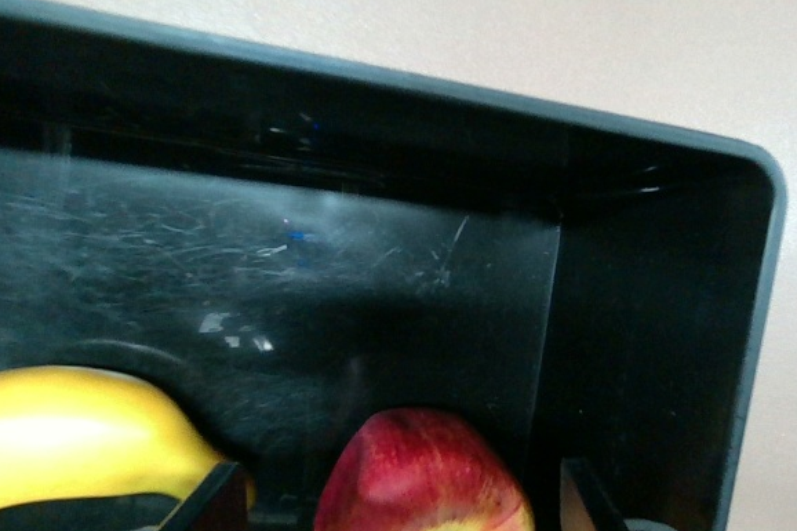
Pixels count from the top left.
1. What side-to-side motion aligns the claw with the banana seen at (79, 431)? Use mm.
97 mm left.
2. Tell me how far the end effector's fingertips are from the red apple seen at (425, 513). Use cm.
1.4 cm.
